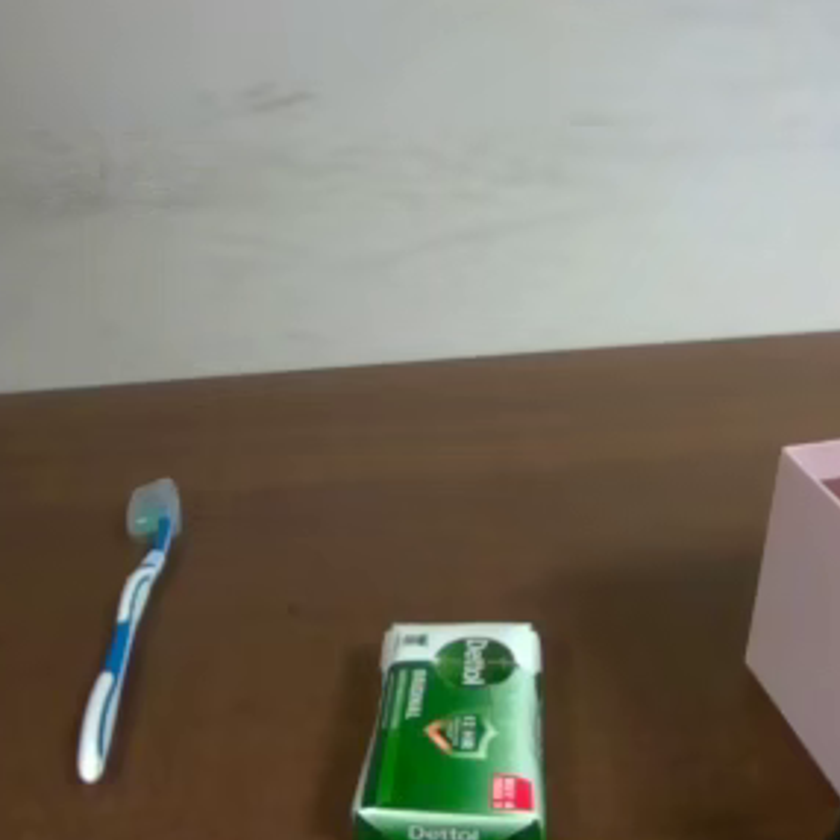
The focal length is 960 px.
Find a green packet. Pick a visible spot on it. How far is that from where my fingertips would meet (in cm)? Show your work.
Where the fingertips would meet: at (375, 807), depth ≈ 9.5 cm
Green packet: at (450, 791), depth ≈ 28.1 cm
Ahead = object depth − fingertip depth = 28.1 − 9.5 = 18.6 cm
Right of the fingertips ≈ 2.0 cm
Down from the fingertips ≈ 6.1 cm
Straight-line distance = √(ahead² + right² + down²) = √(18.6² + 2.0² + 6.1²) = 19.7 cm
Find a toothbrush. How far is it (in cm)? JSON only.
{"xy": [157, 497], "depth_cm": 47.2}
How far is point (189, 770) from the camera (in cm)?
32.9
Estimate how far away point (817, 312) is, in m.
0.621
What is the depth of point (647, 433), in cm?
52.1
